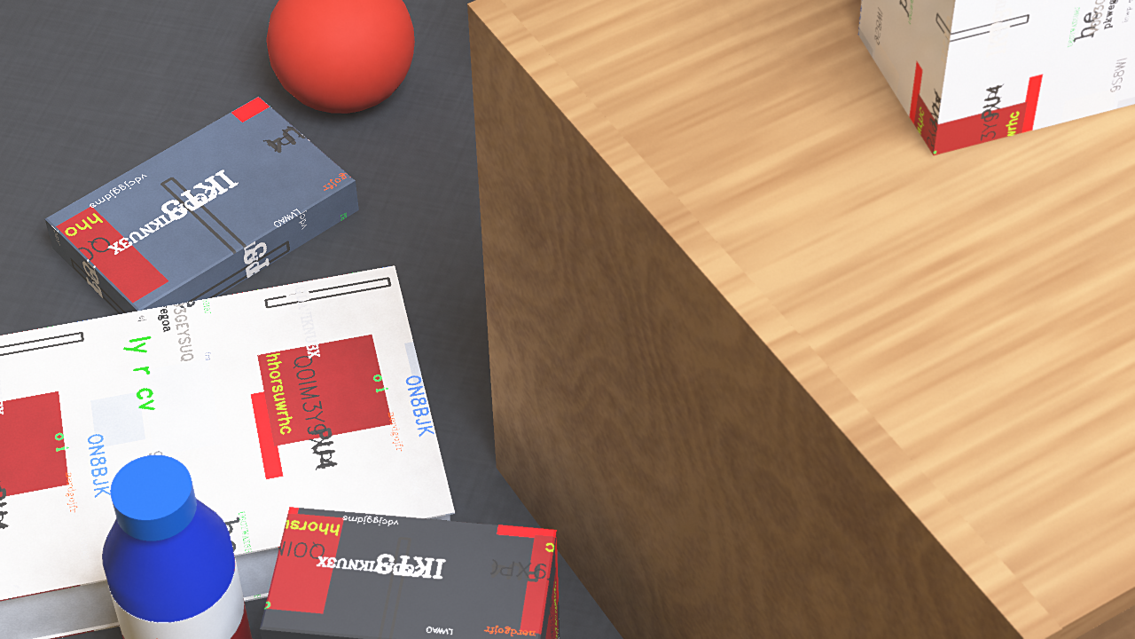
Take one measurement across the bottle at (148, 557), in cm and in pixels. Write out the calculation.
Actual span: about 4.8 cm
Edge pixels: (104, 567), (230, 540)
Span in pixels = sqrt((230 - 104)^2 + (567 - 540)^2) = 129 px
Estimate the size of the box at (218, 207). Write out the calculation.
Actual span: about 12.8 cm
Edge pixels: (87, 283), (319, 149)
Span in pixels = sqrt((319 - 87)^2 + (283 - 149)^2) = 268 px
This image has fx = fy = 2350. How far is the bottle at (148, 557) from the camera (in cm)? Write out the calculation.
Distance from the camera = focal length * actual span / span in pixels = 2350 * 4.8 / 129 = 87.4 cm
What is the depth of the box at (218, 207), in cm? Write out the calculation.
Distance from the camera = focal length * actual span / span in pixels = 2350 * 12.8 / 268 = 112.2 cm
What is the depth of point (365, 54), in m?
1.133
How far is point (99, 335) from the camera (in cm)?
103.9
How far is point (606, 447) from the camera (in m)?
0.892
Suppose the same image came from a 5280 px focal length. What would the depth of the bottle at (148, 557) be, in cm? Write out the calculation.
Distance from the camera = focal length * actual span / span in pixels = 5280 * 4.8 / 129 = 196.5 cm
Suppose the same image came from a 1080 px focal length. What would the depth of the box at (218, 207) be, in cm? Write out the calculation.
Distance from the camera = focal length * actual span / span in pixels = 1080 * 12.8 / 268 = 51.6 cm
